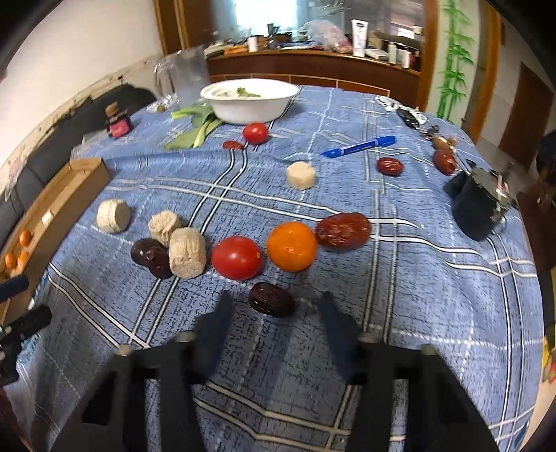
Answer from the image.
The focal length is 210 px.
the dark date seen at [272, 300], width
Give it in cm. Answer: 2 cm
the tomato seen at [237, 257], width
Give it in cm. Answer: 3 cm
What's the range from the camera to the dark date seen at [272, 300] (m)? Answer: 0.12 m
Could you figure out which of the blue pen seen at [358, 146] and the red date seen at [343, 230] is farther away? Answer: the blue pen
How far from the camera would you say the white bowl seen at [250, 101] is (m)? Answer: 0.24 m
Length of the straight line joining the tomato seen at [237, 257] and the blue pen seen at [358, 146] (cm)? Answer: 21 cm
